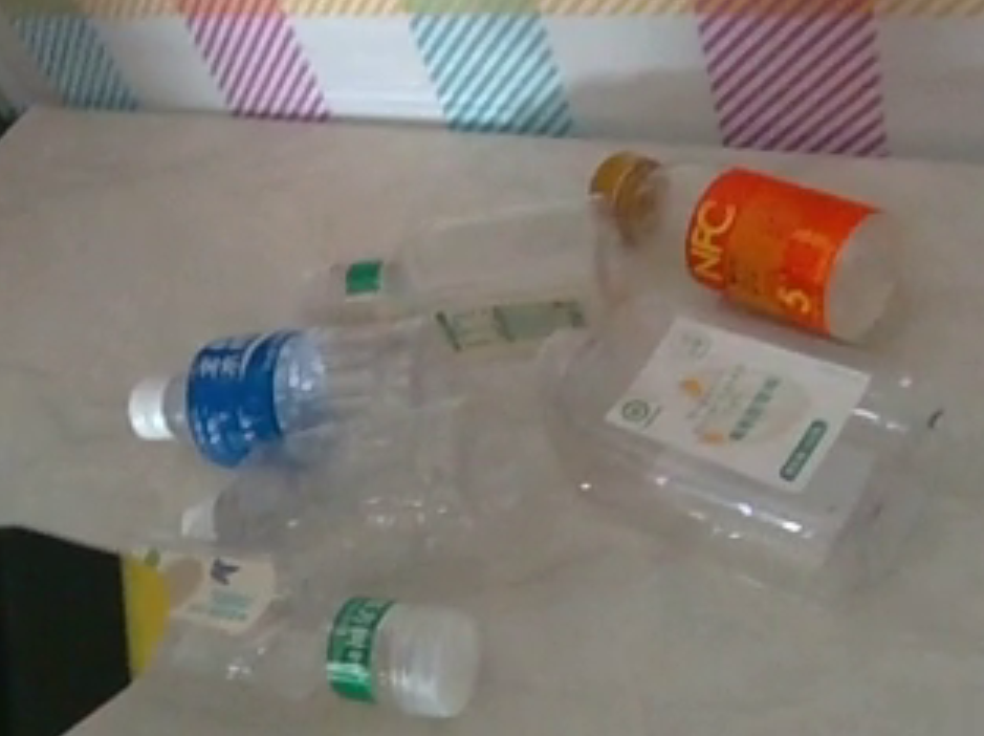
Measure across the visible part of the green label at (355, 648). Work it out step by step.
Physical size ≈ 3.7 cm
Endpoints: (344, 698), (366, 599)
Apparent size = √((366 - 344)² + (698 - 599)²) = 101 px
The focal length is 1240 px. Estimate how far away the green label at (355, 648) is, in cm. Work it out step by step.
Distance = focal length · physical size / apparent size = 1240 · 3.7 / 101 = 45.4 cm
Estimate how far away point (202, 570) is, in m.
0.504
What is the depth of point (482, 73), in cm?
72.0
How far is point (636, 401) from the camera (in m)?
0.500
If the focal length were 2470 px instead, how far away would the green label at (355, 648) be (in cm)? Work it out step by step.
Distance = focal length · physical size / apparent size = 2470 · 3.7 / 101 = 90.5 cm
